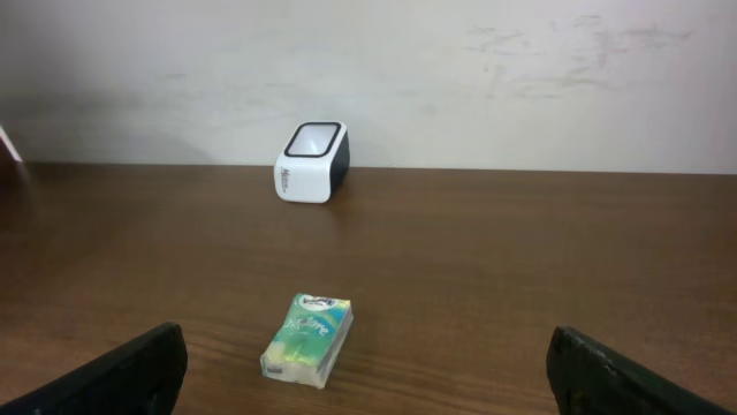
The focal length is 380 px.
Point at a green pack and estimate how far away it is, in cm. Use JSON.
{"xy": [297, 357], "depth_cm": 27.6}
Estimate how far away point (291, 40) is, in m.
0.593
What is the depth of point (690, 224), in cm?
42.6
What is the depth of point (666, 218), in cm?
43.9
